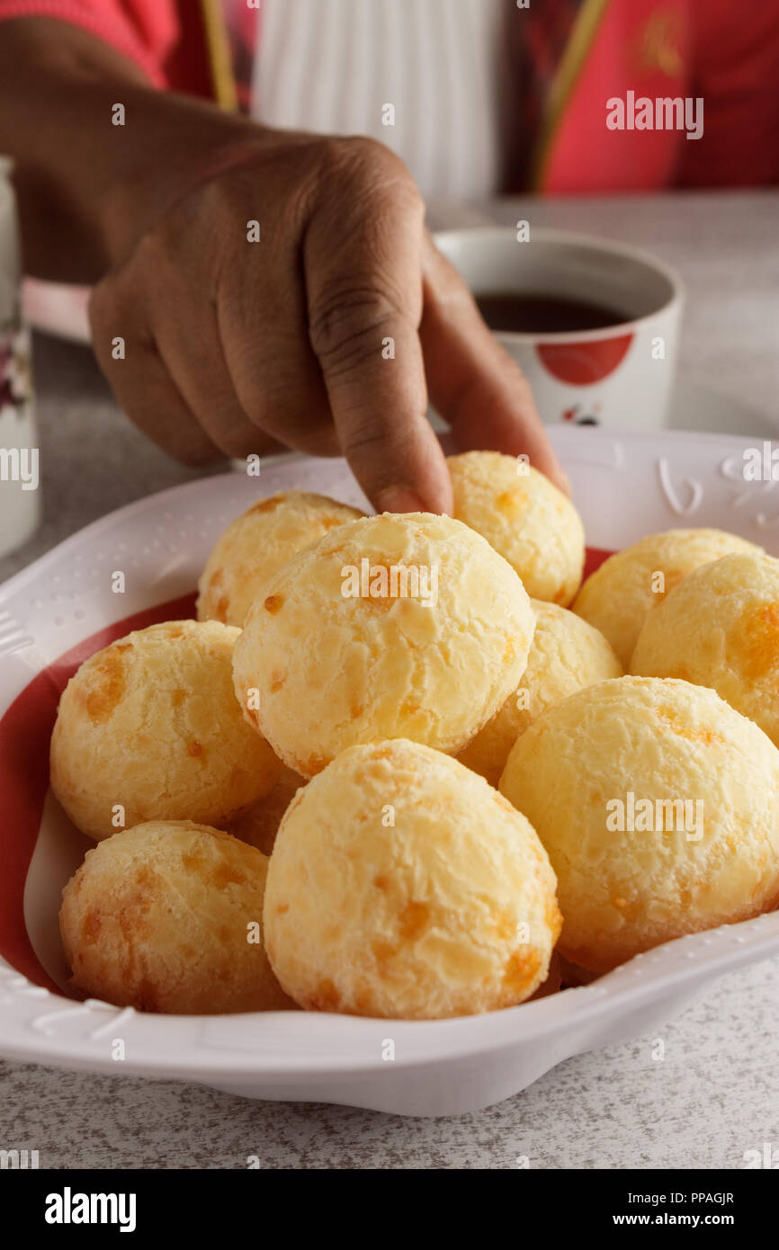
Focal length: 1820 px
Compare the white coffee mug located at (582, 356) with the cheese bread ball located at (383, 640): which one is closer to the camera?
The cheese bread ball.
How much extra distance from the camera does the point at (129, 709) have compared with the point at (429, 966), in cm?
5.5 cm.
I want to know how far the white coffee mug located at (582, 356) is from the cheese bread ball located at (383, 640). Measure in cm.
17.2 cm.
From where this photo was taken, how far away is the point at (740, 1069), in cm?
37.6 cm.
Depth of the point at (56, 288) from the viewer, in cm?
62.3 cm.
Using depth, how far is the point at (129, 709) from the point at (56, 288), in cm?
28.2 cm.
